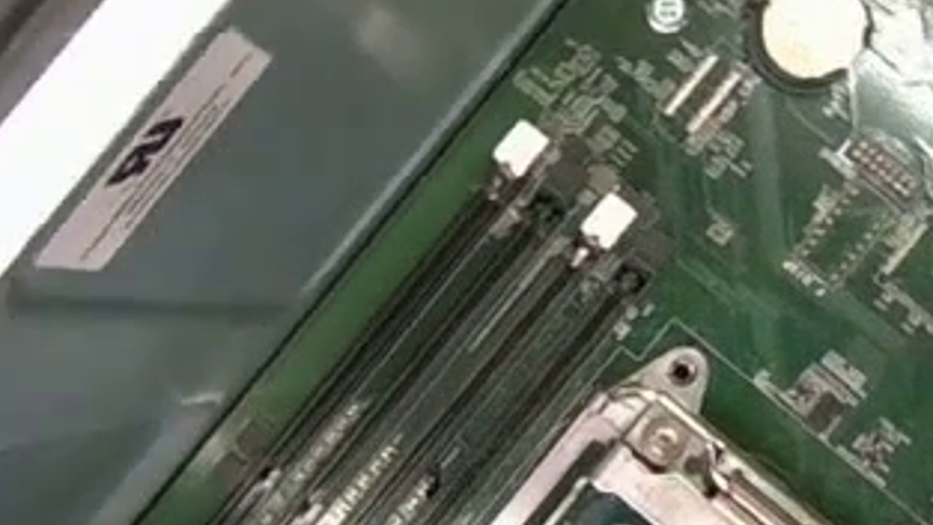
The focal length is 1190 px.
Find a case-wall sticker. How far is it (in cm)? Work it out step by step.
Location: (177, 147)
Endpoints: (63, 269), (249, 43)
Apparent size = sqrt((249 - 63)^2 + (269 - 43)^2) = 293 px
Actual size ≈ 3.0 cm
Depth = focal length * actual size / apparent size = 1190 * 3.0 / 293 = 12.2 cm
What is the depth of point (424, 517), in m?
0.23
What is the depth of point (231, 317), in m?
0.19
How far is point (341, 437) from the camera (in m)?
0.23
